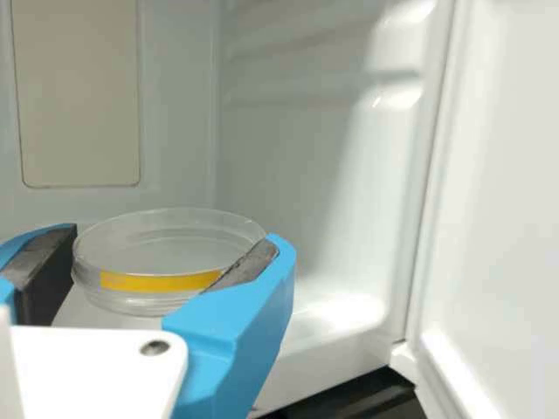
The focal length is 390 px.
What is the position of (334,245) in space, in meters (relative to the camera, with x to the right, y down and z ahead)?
(0.041, 0.027, 0.291)

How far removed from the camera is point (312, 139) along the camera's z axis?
30.6 cm

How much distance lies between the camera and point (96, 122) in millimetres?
370

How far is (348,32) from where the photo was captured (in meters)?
0.268

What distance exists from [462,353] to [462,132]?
0.393 feet

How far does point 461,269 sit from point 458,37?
0.414 feet

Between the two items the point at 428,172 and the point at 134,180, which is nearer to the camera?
the point at 428,172

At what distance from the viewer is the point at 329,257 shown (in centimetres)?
29.5

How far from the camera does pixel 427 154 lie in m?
0.232

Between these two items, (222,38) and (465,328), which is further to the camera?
(222,38)

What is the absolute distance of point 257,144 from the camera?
0.373 metres

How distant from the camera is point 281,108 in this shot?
0.337 metres

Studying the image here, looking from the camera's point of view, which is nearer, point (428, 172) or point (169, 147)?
point (428, 172)

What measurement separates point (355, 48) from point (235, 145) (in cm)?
17.5

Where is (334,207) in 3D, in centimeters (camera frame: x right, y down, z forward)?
(4.1, -0.1, 28.8)

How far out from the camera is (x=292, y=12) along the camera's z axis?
31.7 cm

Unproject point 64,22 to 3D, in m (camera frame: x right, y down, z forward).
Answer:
(-0.186, -0.162, 0.342)

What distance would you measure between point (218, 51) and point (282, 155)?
150 millimetres

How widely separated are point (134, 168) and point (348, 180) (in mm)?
229

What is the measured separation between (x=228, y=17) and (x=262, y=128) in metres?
0.127

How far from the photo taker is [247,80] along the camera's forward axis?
0.377 m
